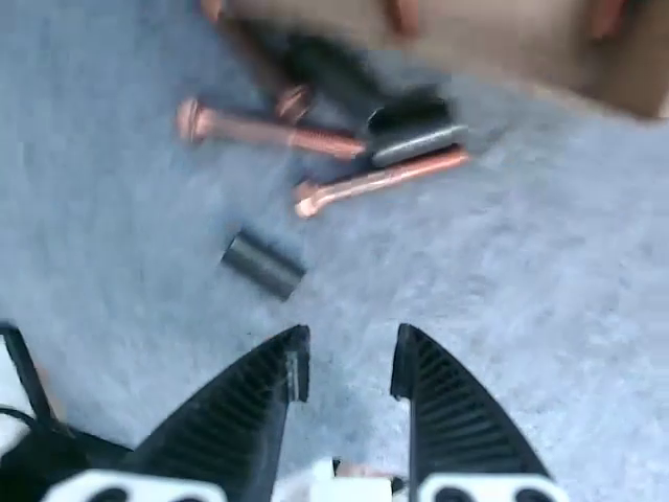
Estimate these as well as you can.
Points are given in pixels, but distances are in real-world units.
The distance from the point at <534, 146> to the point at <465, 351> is 101 mm.
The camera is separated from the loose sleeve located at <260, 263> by 202 mm.
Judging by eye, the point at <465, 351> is 231 mm from the camera.
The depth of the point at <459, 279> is 217 mm.
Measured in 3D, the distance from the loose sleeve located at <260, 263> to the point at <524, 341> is 131 mm.
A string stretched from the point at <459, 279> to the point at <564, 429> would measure 104 mm.
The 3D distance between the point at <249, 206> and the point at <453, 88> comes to 99 mm.
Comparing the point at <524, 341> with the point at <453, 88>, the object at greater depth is the point at <524, 341>.
